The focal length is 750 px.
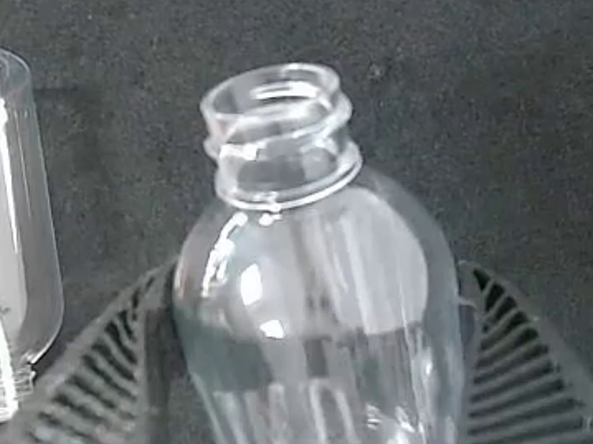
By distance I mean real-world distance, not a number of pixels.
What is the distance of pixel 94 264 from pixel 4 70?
0.068 metres

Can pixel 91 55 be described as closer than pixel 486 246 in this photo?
No

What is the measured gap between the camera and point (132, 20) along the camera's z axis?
25.8 cm

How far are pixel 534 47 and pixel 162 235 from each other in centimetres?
13.0

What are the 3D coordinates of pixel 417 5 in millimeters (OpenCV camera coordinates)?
(39, -69, 237)

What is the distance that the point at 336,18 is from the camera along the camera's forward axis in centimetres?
24.2

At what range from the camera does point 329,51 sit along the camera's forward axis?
240 mm

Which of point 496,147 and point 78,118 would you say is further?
point 78,118

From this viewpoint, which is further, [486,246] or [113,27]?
[113,27]

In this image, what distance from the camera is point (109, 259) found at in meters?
0.242

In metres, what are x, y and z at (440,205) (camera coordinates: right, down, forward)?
(0.043, -0.005, 0.223)

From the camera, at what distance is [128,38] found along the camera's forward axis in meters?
0.257

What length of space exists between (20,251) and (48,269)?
0.071 feet

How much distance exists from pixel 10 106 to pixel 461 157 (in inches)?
5.51

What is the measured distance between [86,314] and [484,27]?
154 millimetres

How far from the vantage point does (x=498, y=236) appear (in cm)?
21.7

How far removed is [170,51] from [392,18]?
7.5 cm

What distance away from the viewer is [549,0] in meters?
0.228

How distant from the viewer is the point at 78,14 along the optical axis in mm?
263

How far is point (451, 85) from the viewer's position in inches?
9.03

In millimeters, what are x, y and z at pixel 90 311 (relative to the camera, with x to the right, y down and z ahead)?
(-65, 28, 240)
